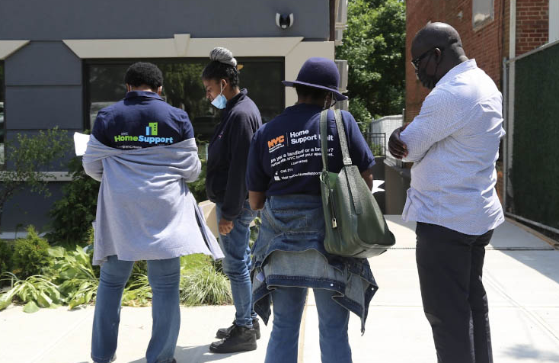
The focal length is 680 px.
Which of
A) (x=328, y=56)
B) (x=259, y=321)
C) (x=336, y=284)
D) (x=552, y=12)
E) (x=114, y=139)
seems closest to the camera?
(x=336, y=284)

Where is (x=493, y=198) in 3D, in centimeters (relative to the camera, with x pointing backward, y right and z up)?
(-324, 104, -8)

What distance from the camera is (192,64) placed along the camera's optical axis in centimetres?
840

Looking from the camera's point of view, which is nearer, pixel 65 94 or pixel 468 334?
pixel 468 334

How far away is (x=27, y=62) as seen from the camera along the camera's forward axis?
842 centimetres

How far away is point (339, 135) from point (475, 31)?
442 inches

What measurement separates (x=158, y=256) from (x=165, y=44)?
4810 mm

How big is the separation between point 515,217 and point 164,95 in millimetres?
5525

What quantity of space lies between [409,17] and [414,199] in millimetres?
21179

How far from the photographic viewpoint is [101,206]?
4.18 metres

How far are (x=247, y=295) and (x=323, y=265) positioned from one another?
63.6 inches

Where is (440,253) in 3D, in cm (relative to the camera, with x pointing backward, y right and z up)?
(-312, 75, -33)

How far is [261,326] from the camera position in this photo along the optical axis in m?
5.24

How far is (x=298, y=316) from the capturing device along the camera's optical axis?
3.15 meters

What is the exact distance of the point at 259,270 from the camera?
321 centimetres

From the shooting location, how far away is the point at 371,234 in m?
2.93

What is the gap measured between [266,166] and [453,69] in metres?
1.01

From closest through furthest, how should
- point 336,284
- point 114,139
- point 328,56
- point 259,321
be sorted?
point 336,284, point 114,139, point 259,321, point 328,56

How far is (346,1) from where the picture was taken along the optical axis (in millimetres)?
11193

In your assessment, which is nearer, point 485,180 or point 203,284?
point 485,180

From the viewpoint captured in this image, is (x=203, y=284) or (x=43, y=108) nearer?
(x=203, y=284)

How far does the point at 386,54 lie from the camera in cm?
3659

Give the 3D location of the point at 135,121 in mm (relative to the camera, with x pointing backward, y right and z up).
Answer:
(-4049, -856, 355)
